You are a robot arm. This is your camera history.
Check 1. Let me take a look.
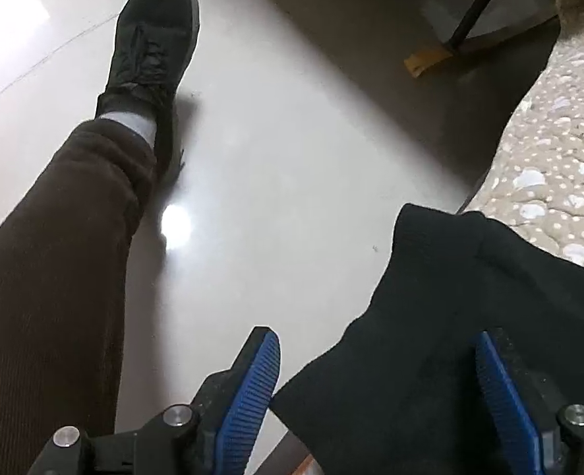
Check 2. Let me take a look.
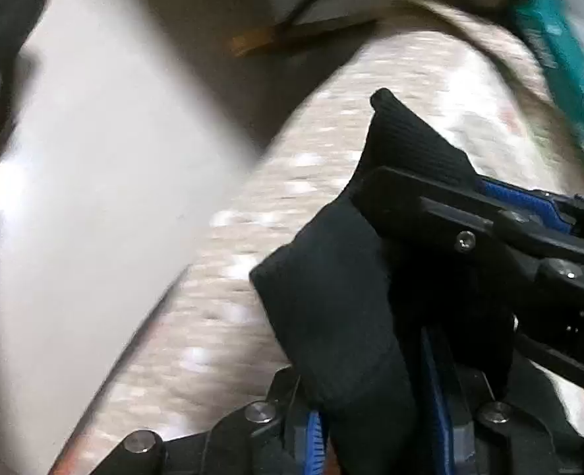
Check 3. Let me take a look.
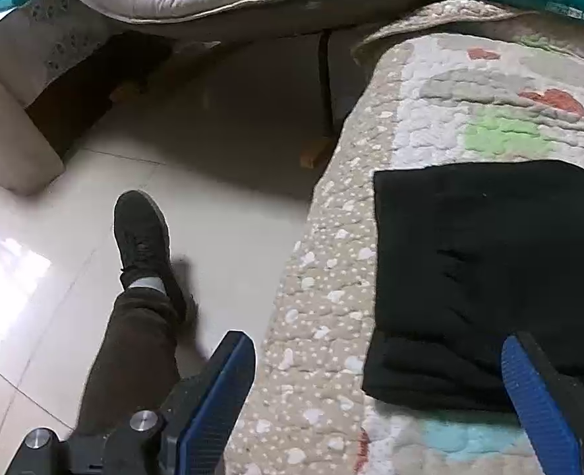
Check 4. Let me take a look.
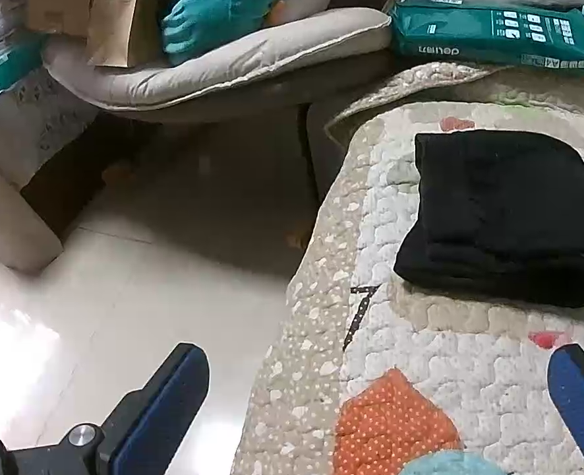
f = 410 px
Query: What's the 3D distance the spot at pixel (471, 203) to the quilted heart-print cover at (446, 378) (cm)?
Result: 13.5cm
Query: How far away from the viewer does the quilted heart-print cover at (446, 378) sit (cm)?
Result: 25.6cm
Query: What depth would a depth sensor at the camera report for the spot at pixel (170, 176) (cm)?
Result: 113.5cm
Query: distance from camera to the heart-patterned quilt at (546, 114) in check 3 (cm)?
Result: 35.7cm
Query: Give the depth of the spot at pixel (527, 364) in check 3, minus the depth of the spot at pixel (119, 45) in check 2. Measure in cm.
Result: -41.8cm
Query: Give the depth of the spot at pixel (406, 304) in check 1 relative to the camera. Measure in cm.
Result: 13.6cm
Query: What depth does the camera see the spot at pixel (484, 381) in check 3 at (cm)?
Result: 18.3cm
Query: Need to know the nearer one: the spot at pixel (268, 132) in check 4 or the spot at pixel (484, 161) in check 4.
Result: The spot at pixel (484, 161) in check 4
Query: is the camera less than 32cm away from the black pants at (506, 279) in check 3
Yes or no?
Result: Yes
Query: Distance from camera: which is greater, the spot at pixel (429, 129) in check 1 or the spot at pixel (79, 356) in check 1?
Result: The spot at pixel (429, 129) in check 1
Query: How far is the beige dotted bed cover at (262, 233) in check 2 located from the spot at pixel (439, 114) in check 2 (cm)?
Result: 19.0cm
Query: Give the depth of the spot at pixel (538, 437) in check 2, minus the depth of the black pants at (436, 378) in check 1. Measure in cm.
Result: -6.0cm
